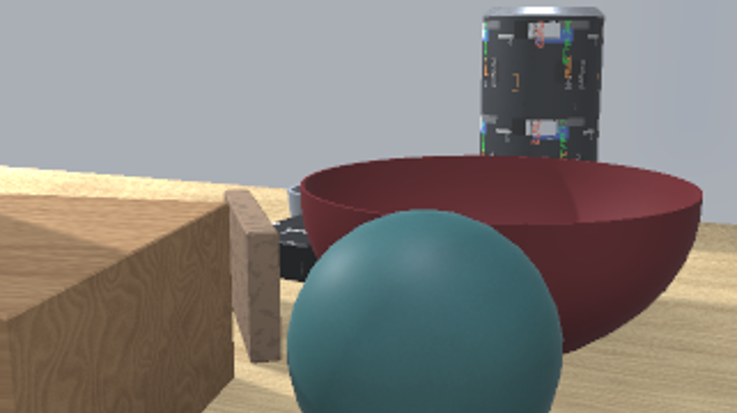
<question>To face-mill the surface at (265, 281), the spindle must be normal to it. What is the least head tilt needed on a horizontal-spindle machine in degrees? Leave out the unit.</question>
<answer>0</answer>
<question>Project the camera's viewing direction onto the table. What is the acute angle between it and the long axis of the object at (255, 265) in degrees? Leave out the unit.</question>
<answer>14</answer>
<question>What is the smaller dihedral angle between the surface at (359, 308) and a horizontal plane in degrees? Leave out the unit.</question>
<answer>60</answer>
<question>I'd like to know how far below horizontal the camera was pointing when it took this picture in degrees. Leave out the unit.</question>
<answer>11</answer>
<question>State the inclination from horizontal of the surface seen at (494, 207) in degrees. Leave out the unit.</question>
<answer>67</answer>
